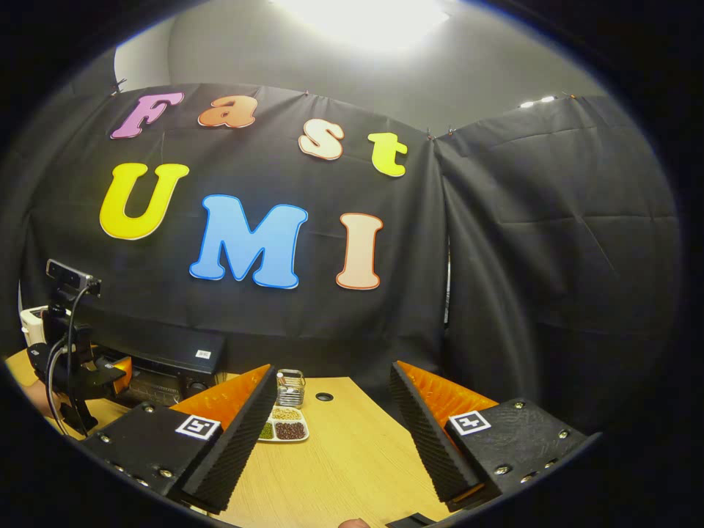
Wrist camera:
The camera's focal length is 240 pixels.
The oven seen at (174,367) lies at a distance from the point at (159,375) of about 1.8in.
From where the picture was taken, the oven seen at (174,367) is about 11.5in away.
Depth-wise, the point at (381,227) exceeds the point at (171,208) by 11.9in.
